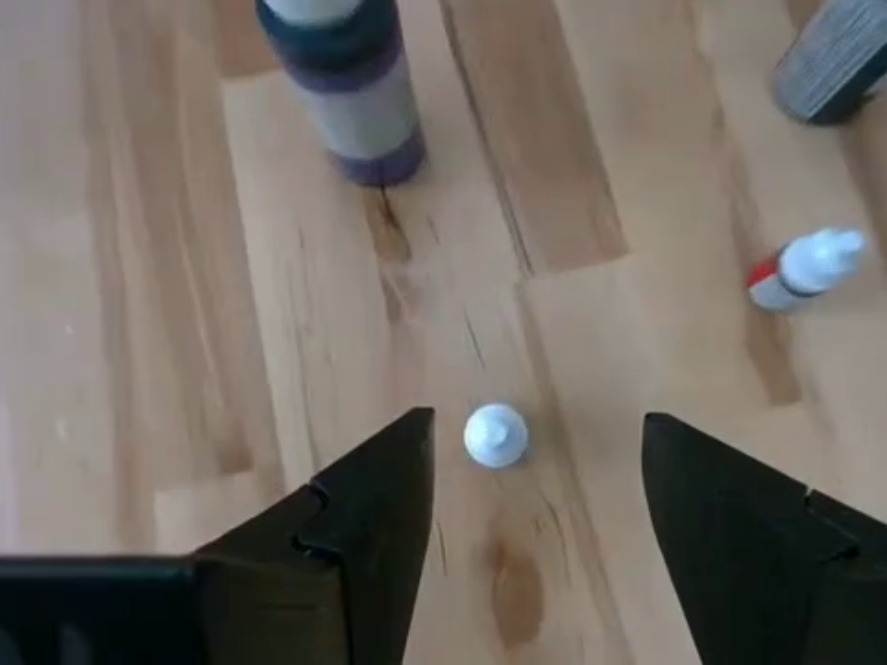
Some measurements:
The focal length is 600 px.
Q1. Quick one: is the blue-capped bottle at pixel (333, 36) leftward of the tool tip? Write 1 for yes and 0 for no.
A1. 1

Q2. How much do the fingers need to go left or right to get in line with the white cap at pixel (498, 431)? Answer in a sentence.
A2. Lining my fingers up with the white cap at pixel (498, 431) takes a sideways move of 0.010 m left.

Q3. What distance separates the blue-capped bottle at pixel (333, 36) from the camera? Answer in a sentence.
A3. From where the picture was taken, the blue-capped bottle at pixel (333, 36) is about 0.142 m away.

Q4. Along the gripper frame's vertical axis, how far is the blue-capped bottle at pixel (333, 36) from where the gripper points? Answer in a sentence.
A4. From the hand camera's perspective, the blue-capped bottle at pixel (333, 36) is offset from the gripper centerline by 0.074 m up.

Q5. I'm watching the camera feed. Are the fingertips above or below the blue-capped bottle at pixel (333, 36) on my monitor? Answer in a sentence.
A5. The fingertips appear below the blue-capped bottle at pixel (333, 36) in the frame.

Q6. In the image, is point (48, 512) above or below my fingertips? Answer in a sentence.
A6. In the image, point (48, 512) is below the fingertips.

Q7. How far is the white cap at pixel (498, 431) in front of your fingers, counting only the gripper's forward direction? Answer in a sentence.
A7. The approach-axis offset between the TCP and the white cap at pixel (498, 431) is 0.046 m.

